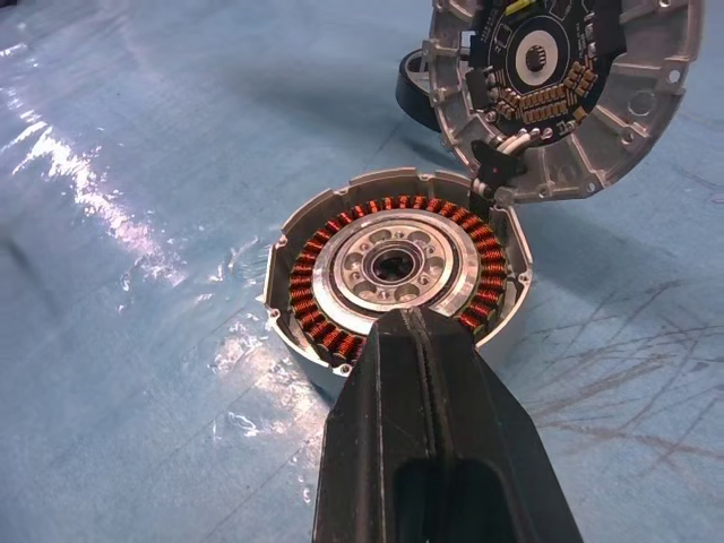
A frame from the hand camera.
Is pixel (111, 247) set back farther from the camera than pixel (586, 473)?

yes

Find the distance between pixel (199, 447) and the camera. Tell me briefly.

The camera is 163 millimeters from pixel (199, 447).

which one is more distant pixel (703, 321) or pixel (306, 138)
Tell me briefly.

That would be pixel (306, 138).

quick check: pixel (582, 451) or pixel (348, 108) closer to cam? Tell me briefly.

Pixel (582, 451) is closest.

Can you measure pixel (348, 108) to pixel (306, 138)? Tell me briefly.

roughly 38 millimeters

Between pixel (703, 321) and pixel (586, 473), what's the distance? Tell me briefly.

Roughly 72 millimeters in a straight line.

